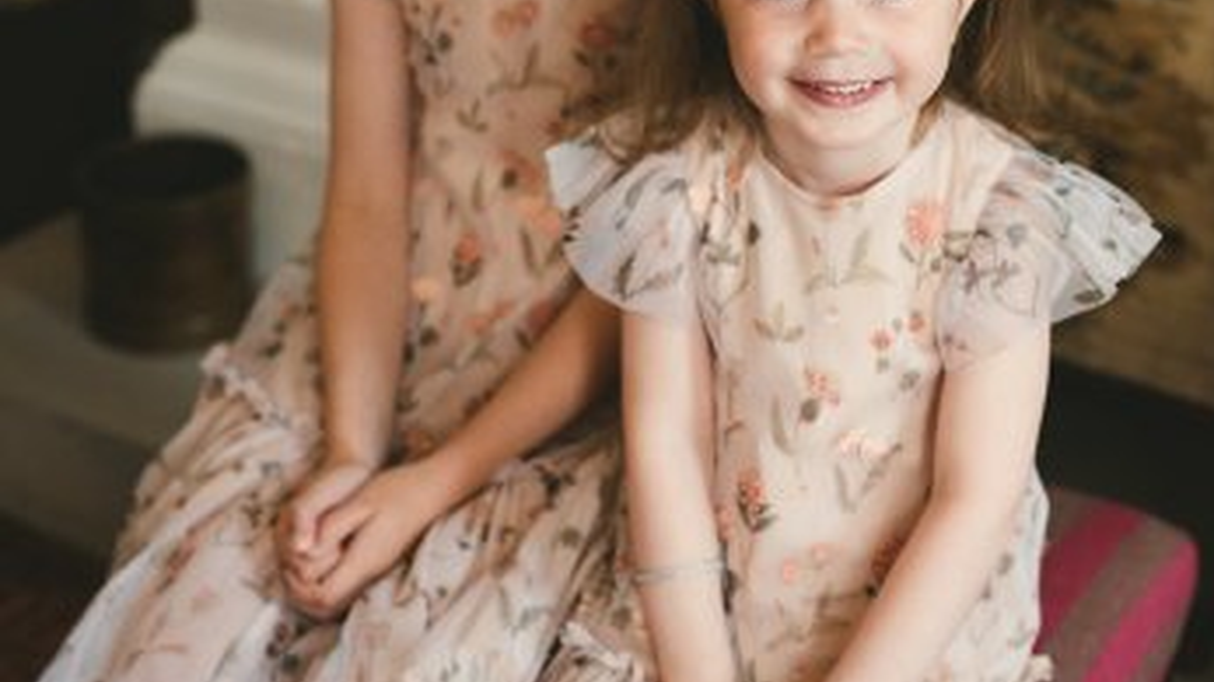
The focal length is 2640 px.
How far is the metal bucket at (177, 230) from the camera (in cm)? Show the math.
Opposite edges: (171, 132), (171, 354)
Actual size ≈ 20.9 cm
Size in the image = 354 − 132 = 222 px
Distance = focal length × actual size / size in the image = 2640 × 20.9 / 222 = 248.5 cm
